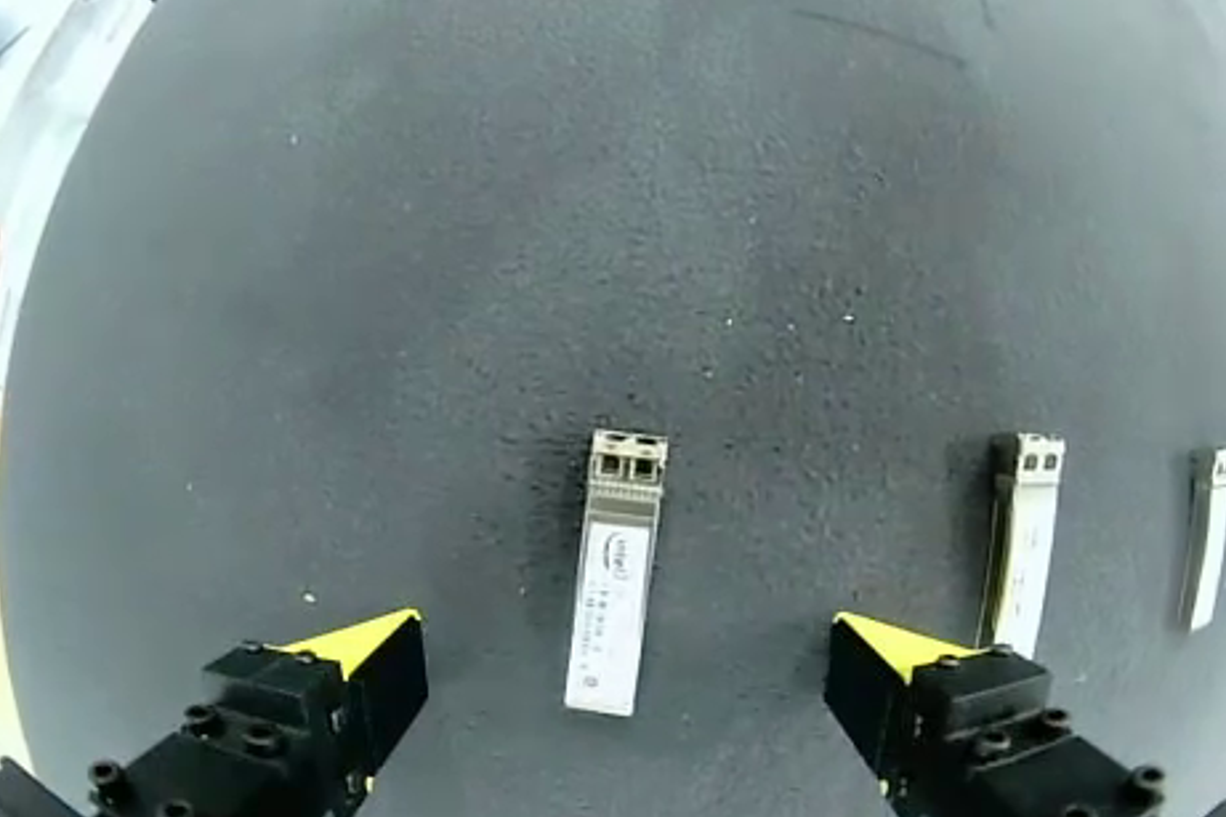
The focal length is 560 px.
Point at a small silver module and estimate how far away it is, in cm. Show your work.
Position in the image: (626, 464)
Opposite edges: (580, 568), (646, 576)
Apparent size = √((646 − 580)² + (576 − 568)²) = 66 px
Real size ≈ 1.3 cm
Depth = focal length × real size ÷ apparent size = 560 × 1.3 ÷ 66 = 11.0 cm
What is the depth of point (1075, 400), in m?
0.109
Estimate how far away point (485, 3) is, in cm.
12.4
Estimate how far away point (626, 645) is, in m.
0.103
